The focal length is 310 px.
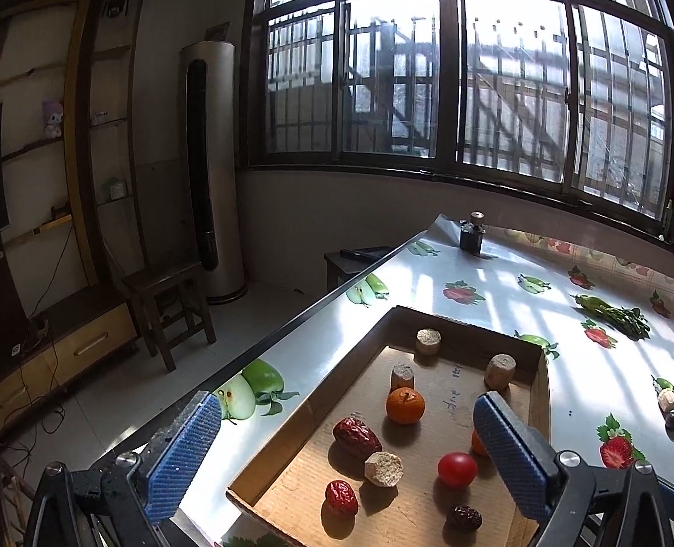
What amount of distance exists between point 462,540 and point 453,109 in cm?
160.8

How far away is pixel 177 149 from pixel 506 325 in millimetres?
1902

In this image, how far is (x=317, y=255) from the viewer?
183.0 cm

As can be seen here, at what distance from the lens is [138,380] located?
1.223m

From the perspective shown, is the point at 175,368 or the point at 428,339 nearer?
the point at 428,339

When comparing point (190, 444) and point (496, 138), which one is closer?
point (190, 444)

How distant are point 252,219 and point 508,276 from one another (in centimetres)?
175.4

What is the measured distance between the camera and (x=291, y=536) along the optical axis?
126 mm

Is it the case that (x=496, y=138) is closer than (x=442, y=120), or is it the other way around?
(x=496, y=138)

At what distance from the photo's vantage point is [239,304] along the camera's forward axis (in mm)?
1909

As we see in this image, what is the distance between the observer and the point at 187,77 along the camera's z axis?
4.478 ft

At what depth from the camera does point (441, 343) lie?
1.166 ft

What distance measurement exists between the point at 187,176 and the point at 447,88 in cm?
153.8

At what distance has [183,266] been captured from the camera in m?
1.371

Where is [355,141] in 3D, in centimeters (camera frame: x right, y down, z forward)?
(10.3, -77.0, 166.1)

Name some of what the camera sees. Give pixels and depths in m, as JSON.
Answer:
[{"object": "red tomato", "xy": [456, 470], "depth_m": 0.178}, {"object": "shallow cardboard tray", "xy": [542, 392], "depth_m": 0.242}]

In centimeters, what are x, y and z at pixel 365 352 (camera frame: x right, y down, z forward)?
(3.2, 8.7, 32.9)

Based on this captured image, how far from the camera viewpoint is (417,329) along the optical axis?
14.59 inches
